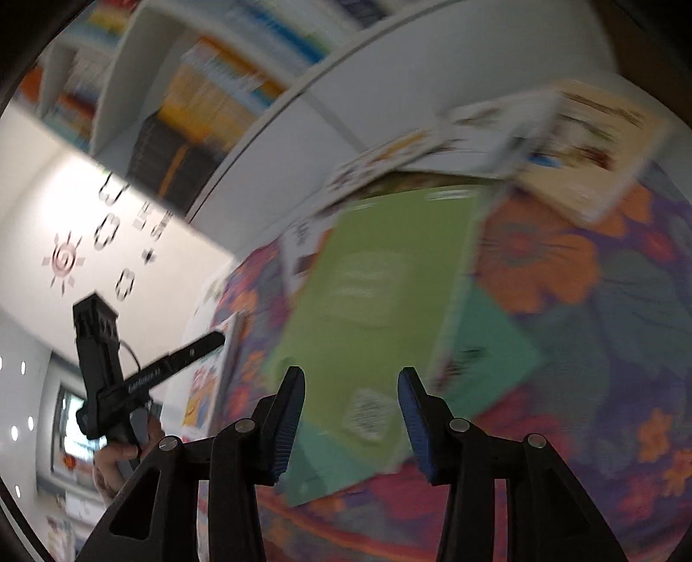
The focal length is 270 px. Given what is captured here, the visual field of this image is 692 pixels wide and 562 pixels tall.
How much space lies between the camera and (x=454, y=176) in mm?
230

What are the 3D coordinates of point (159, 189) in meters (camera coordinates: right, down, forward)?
(-0.504, -0.308, 0.524)

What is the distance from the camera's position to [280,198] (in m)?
0.534

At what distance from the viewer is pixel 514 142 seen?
0.165 meters

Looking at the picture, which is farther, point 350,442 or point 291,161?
point 291,161

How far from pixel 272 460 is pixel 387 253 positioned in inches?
7.31

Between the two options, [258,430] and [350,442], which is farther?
[350,442]

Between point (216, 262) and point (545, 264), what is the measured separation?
2.004 metres

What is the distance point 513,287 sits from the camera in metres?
0.152

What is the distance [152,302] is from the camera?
1.384m

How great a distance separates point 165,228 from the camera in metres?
1.526

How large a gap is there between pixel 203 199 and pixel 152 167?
179 mm

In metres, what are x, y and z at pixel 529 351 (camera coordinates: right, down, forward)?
(0.105, 0.027, 0.127)

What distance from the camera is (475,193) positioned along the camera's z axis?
0.621ft

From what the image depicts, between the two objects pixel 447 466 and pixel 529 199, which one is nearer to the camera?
pixel 447 466

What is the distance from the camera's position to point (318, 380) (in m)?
0.211

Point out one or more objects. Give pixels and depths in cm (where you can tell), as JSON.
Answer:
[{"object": "cream book", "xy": [601, 143]}, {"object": "teal book", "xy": [488, 346], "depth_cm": 14.6}]

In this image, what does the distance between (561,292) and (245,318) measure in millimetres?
415
